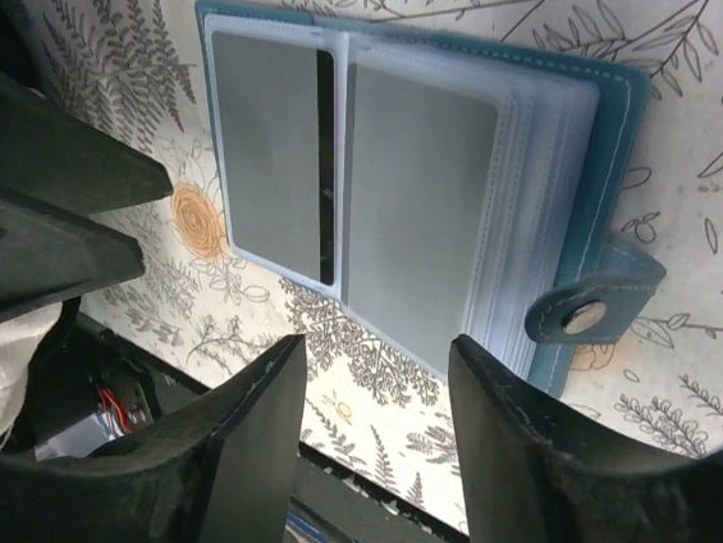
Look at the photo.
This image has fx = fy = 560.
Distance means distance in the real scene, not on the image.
**Question:** What is the Euclidean distance between point (x=218, y=498) and point (x=71, y=373)?
**Answer:** That's roughly 42.5cm.

**Question:** What is the Euclidean distance between point (x=60, y=351) and point (x=30, y=307)?
**Answer:** That's roughly 32.5cm.

**Question:** What is the Euclidean distance between point (x=489, y=105) and point (x=406, y=13)?
**Answer:** That's roughly 4.2cm.

